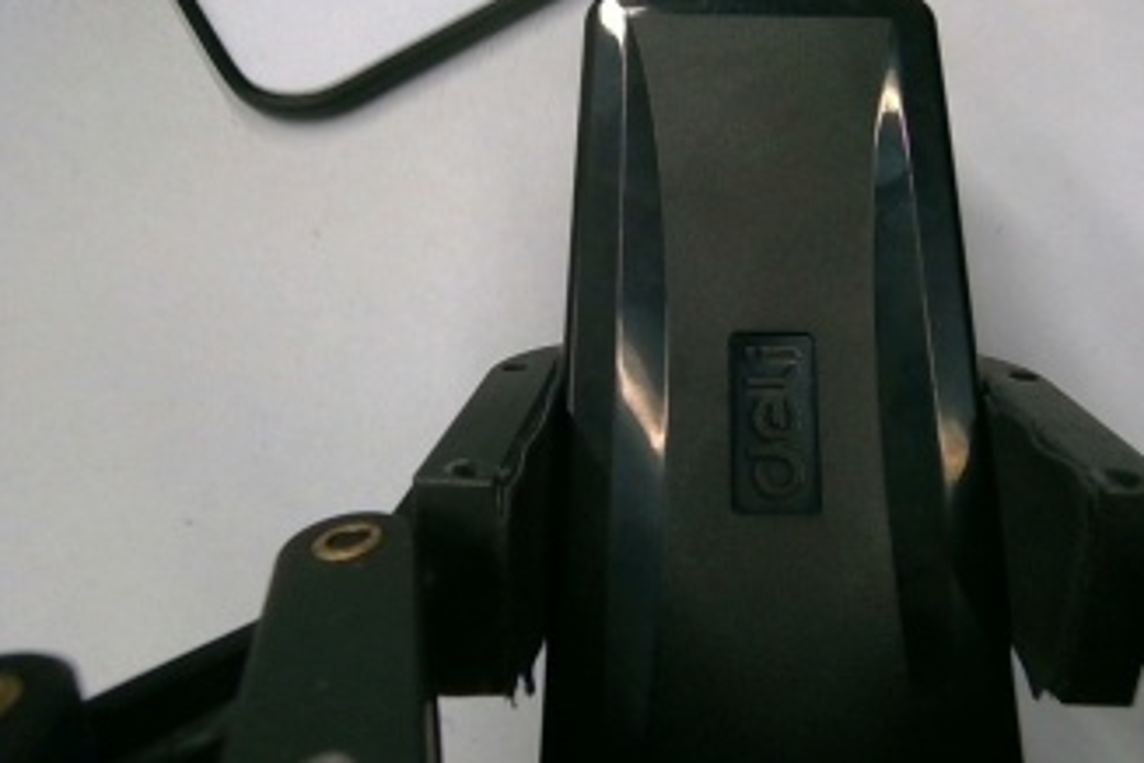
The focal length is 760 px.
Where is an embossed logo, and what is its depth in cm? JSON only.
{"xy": [771, 358], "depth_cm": 8.1}
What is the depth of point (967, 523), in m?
0.077
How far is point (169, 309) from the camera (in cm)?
14.3
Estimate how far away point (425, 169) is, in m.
0.150
